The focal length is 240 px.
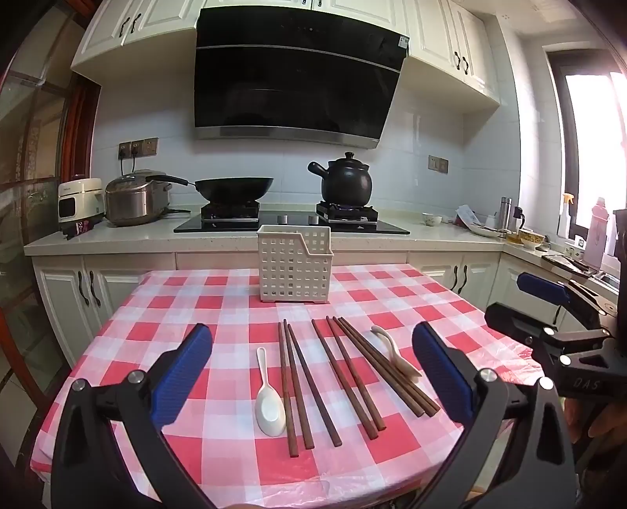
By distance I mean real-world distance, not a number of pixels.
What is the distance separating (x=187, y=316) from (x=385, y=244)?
0.587 m

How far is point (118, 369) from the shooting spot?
9.33 inches

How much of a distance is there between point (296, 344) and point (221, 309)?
0.177 metres

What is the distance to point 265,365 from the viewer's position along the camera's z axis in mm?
310

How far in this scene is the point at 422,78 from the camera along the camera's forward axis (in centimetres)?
94.7

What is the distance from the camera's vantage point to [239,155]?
1093 millimetres

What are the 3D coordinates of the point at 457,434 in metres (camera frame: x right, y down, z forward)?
(0.169, 0.205, 0.186)

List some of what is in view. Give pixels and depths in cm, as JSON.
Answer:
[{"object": "table", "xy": [164, 309], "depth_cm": 41.5}, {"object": "black pot", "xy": [345, 180], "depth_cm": 89.2}, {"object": "wok", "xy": [234, 188], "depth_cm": 77.6}, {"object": "white spoon", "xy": [268, 403], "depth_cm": 22.7}, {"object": "basket", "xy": [293, 266], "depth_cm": 46.9}]

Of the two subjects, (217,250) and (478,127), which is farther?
(478,127)

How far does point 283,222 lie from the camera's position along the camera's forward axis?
75.6cm

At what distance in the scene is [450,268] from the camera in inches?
34.10

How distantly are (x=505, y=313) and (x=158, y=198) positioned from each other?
108.9 cm

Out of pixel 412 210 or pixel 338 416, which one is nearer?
pixel 338 416

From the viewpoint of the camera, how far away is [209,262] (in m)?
0.639

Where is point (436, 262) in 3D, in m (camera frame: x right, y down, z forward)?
(0.468, 0.016, 0.831)

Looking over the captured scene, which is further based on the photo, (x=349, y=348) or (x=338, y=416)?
(x=349, y=348)

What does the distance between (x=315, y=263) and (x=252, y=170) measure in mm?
854

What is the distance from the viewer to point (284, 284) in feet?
1.574
